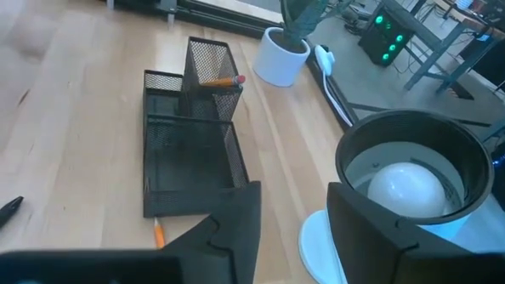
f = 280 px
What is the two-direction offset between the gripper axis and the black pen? left 23.9 centimetres and down 7.5 centimetres
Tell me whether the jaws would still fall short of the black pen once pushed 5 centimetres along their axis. yes
